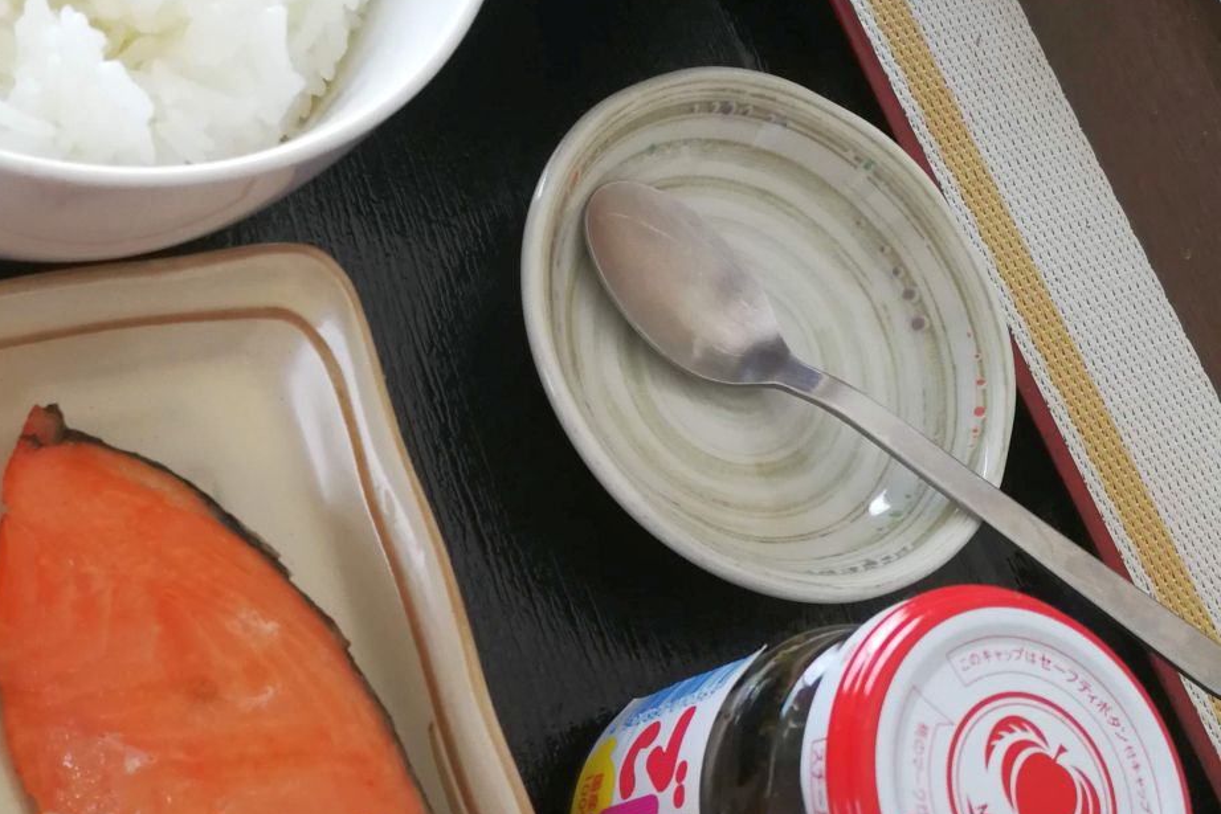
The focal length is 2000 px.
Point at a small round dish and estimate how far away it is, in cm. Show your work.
Location: (829, 307)
Edges: (648, 78), (898, 592)
Span in pixels = √((898 − 648)² + (592 − 78)²) = 572 px
True span ≈ 10.0 cm
Distance = focal length × true span ÷ span in pixels = 2000 × 10.0 ÷ 572 = 35.0 cm
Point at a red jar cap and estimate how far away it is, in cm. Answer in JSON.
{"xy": [999, 812], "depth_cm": 25.5}
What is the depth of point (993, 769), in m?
0.256
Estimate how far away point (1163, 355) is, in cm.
39.4
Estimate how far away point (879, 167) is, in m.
0.361
